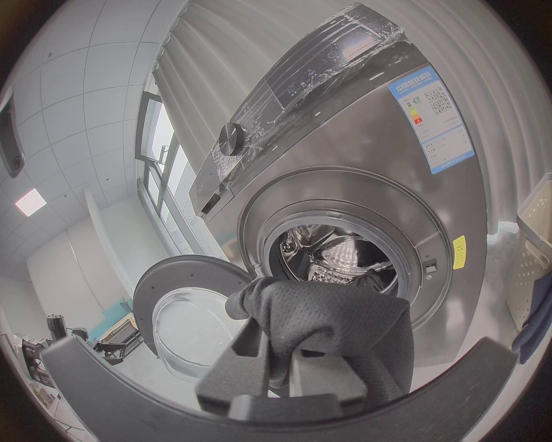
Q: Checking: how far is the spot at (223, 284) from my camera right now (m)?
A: Approx. 0.364 meters.
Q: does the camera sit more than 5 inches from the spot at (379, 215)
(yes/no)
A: Yes.
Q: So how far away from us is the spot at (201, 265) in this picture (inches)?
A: Approx. 13.9 inches.
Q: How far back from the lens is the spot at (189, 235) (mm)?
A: Approx. 2508 millimeters.
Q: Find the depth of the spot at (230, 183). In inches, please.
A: Approx. 11.6 inches.
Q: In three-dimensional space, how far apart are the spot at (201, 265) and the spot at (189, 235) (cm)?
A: Approx. 257.5 centimeters.
